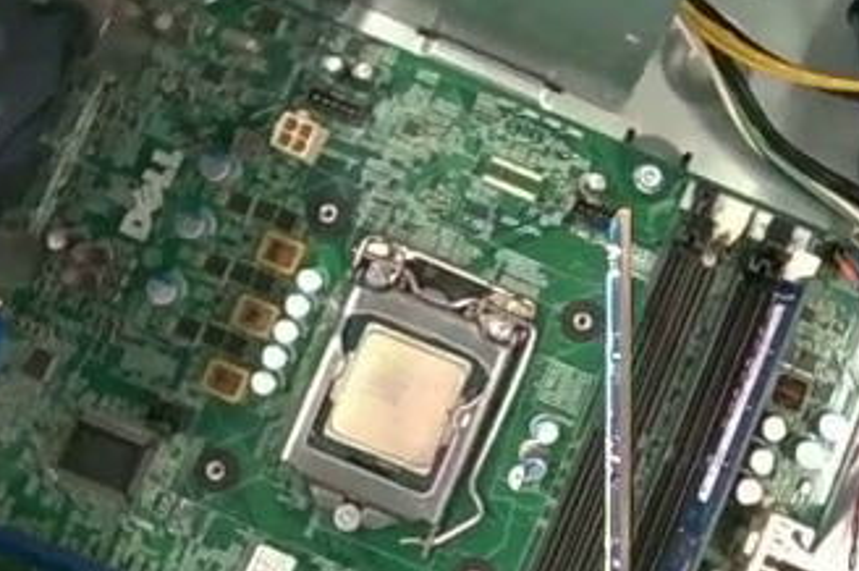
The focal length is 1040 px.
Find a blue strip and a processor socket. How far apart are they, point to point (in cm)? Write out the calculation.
Blue strip: at (3, 540), depth ≈ 26.3 cm
Processor socket: at (430, 349), depth ≈ 27.7 cm
Difference across the image ≈ 11.8 cm
Depth difference = 27.7 − 26.3 = 1.4 cm
Distance = √(difference across the image² + depth difference²) = √(11.8² + 1.4²) = 11.9 cm
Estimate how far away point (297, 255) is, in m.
0.275
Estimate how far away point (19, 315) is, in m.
0.277
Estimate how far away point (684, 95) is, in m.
0.299
